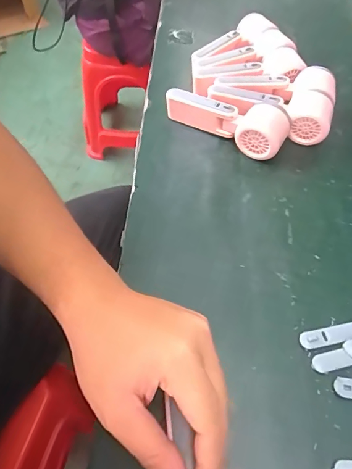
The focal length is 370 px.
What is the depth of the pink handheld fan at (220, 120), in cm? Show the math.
Opposite edges: (167, 112), (289, 132)
True span ≈ 16.6 cm
Span in pixels = √((289 - 167)² + (132 - 112)²) = 124 px
Distance = focal length · true span / span in pixels = 370 · 16.6 / 124 = 49.5 cm
